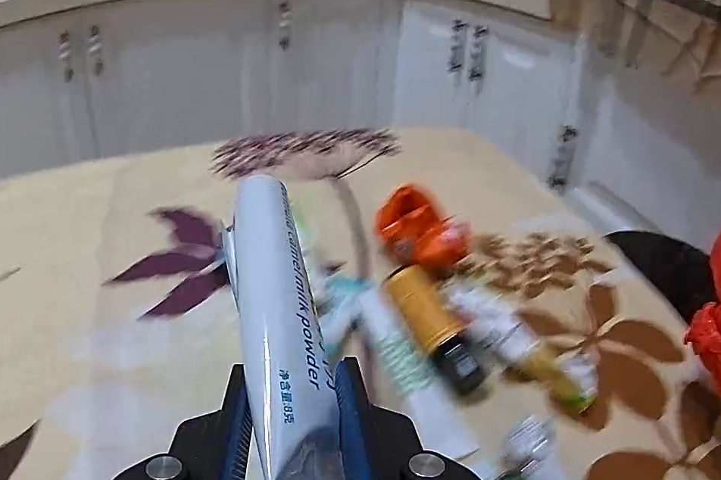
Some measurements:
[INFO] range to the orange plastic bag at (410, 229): 26.1 cm.
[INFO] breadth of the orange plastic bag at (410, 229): 3.7 cm.
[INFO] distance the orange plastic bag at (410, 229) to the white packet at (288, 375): 17.6 cm.
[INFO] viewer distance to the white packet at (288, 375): 10.5 cm.
